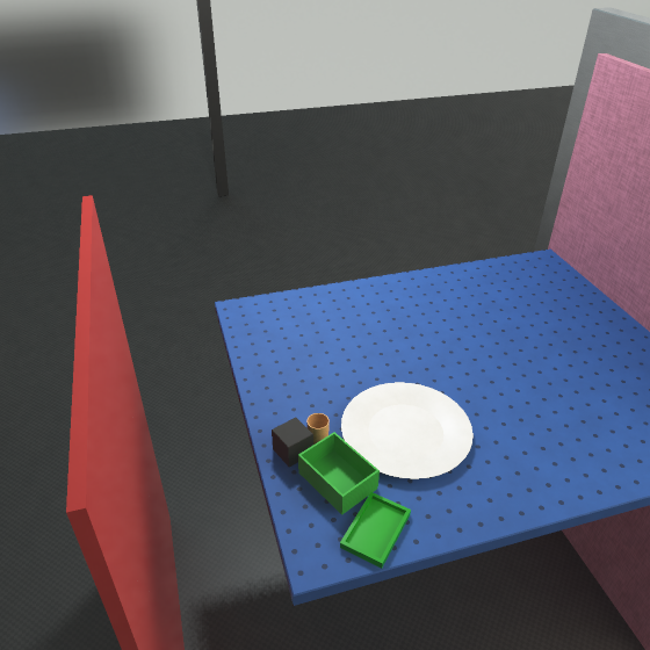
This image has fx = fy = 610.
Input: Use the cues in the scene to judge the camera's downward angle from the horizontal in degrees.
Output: About 37 degrees.
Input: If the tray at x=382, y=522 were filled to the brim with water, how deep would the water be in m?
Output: About 0.008 m.
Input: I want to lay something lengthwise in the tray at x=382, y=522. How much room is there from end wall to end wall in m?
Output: About 0.100 m.
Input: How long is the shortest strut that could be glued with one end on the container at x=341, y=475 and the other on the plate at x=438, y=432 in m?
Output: About 0.010 m.
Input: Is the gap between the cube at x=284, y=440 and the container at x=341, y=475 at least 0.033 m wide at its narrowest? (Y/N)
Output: N.
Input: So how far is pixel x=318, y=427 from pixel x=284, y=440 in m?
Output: About 0.098 m.
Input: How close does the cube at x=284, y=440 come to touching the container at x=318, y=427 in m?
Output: About 0.007 m.
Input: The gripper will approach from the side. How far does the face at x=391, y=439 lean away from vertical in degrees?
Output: About 90 degrees.
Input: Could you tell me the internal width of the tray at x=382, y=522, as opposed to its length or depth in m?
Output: About 0.061 m.
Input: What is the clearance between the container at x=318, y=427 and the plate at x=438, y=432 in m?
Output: About 0.026 m.
